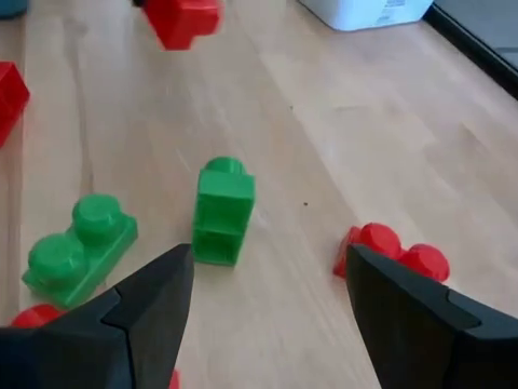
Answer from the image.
**Nudging the green brick located at (75, 257) so it sits further from the image's vertical centre line means moving it which way, left or right?**
left

**Which direction, right or left as seen in the image, should the green brick located at (75, 257) be nudged to get it closer to the large green block located at (226, 196)?**
right

